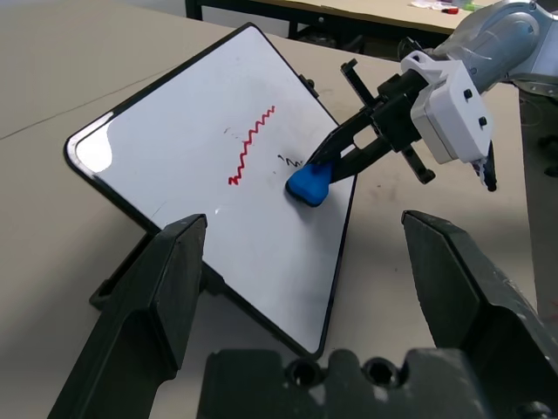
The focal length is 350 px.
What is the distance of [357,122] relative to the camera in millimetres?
167

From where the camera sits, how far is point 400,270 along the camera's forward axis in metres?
0.173

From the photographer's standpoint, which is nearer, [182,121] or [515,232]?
[182,121]

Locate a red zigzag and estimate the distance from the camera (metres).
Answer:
(248, 142), 0.156 metres

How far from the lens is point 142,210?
104 mm

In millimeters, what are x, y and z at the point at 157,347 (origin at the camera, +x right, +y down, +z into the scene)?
(-24, 27, 68)

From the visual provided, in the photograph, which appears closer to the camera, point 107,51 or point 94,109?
point 94,109

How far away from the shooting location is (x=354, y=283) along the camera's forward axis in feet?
0.542

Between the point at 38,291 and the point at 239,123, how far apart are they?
0.118 m

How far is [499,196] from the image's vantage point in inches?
8.76

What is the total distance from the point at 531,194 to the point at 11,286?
1289mm

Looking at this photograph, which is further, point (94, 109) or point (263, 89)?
point (94, 109)

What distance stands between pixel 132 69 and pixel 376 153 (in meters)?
0.278

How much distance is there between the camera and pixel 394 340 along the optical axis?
14.5cm

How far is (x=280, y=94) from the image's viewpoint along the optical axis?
196 millimetres

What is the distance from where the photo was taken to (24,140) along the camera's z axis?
237mm

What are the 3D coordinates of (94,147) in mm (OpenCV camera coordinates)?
(-55, -19, 101)

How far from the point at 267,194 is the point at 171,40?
0.343 m
